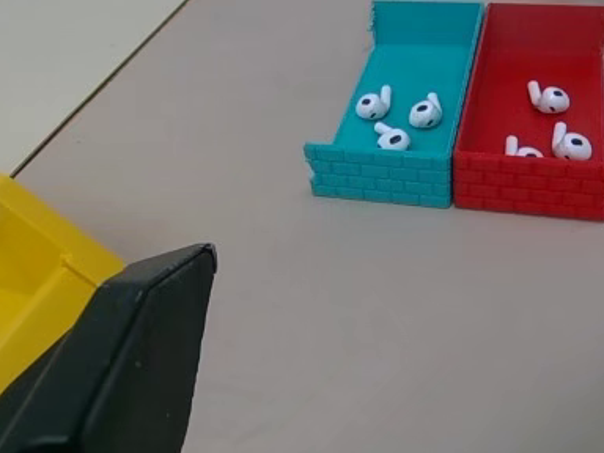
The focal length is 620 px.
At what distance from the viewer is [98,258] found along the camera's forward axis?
26.1 centimetres

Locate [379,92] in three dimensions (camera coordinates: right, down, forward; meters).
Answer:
(0.047, -0.081, 0.374)

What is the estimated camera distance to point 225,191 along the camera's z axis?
13.33 inches

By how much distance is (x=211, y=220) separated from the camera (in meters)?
0.324

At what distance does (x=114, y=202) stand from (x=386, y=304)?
165 millimetres

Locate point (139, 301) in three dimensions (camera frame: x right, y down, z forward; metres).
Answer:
(-0.019, 0.009, 0.075)

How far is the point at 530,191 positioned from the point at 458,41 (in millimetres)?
150

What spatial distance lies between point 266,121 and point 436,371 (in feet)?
0.633

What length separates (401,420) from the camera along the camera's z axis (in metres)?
0.232

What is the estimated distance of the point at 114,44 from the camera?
0.465 meters

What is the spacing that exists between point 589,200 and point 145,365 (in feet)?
0.827

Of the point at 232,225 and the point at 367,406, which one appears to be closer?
the point at 367,406

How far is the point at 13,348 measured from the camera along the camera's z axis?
234 mm

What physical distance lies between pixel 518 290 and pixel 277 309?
0.106 meters

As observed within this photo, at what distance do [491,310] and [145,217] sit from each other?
18.3 centimetres

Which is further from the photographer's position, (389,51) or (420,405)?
(389,51)

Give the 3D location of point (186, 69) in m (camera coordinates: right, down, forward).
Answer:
(-0.077, -0.105, 0.429)

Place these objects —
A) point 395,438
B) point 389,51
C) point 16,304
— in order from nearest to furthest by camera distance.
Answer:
1. point 395,438
2. point 16,304
3. point 389,51

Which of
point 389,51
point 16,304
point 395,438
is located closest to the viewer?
point 395,438

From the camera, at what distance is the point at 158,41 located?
1.508ft

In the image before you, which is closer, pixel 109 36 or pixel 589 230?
pixel 589 230

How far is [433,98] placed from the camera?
1.146 feet

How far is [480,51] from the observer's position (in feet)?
1.124
